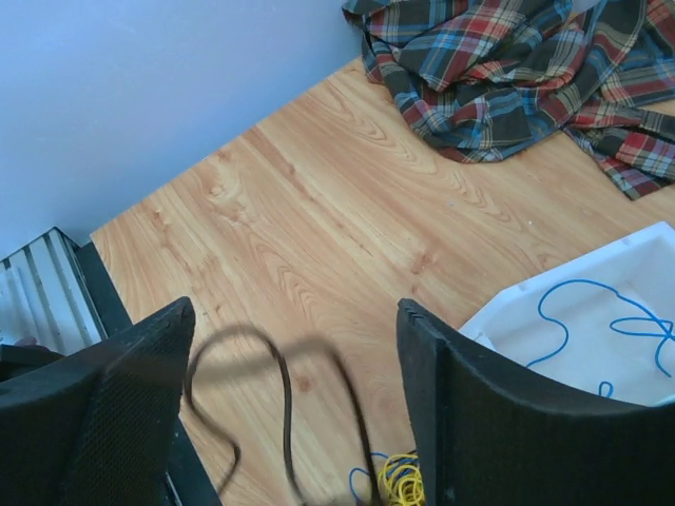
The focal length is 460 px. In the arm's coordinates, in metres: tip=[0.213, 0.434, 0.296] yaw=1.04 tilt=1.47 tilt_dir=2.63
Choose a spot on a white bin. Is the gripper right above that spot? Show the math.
White bin: at (649, 264)
Spot straight below the gripper: (378, 462)
Error right in the picture ≈ 0.237 m
Error up in the picture ≈ 0.132 m
Picture right, in the arm's axes = (cos(yaw), sin(yaw)) = (cos(1.04), sin(1.04)) = (0.506, 0.862)
Picture up, in the arm's axes = (-sin(yaw), cos(yaw)) = (-0.862, 0.506)
Move = error right × picture right + error up × picture up = 0.237 × (0.506, 0.862) + 0.132 × (-0.862, 0.506) = (0.006, 0.271) m
Target = tip + move = (0.213, 0.434) + (0.006, 0.271) = (0.219, 0.705) m
Distance to move = √(0.006² + 0.271²) = 0.271 m
Lined up (within 0.02 m)? 0.271 ≥ 0.02, so no
